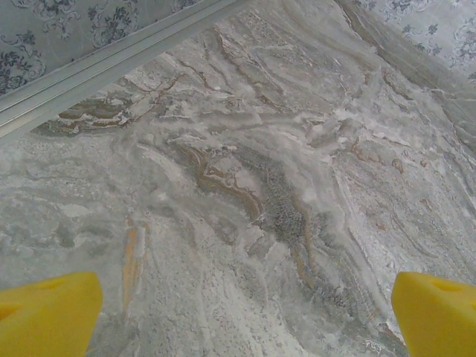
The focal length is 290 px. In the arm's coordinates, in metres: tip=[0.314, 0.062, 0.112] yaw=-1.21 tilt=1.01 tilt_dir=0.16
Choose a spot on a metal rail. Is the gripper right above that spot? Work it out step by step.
Metal rail: at (112, 62)
Where the gripper would land: (197, 317)
Error right in the picture ≈ -0.089 m
Error up in the picture ≈ 0.193 m
Picture right, in the arm's axes = (cos(yaw), sin(yaw)) = (cos(-1.21), sin(-1.21)) = (0.353, -0.936)
Picture up, in the arm's axes = (-sin(yaw), cos(yaw)) = (0.936, 0.353)
Move = error right × picture right + error up × picture up = -0.089 × (0.353, -0.936) + 0.193 × (0.936, 0.353) = (0.149, 0.151) m
Goal = tip + move = (0.314, 0.062) + (0.149, 0.151) = (0.463, 0.213) m
Length of the move = √(0.149² + 0.151²) = 0.212 m
Lined up (within 0.02 m)? 0.212 ≥ 0.02, so no
